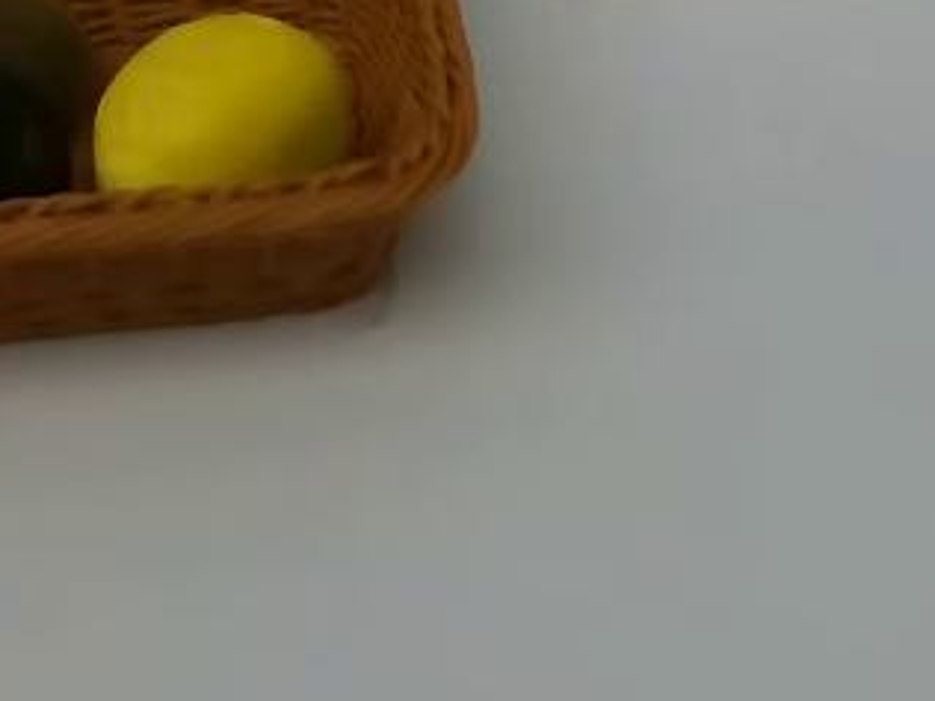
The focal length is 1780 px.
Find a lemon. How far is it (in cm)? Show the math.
Pixel: (235, 96)
Endpoints: (99, 112), (349, 87)
Apparent span = sqrt((349 - 99)^2 + (112 - 87)^2) = 251 px
Actual span ≈ 7.5 cm
Depth = focal length * actual span / apparent span = 1780 * 7.5 / 251 = 53.2 cm
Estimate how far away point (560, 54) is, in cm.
65.0
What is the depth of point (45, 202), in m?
0.490
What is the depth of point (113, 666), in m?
0.470
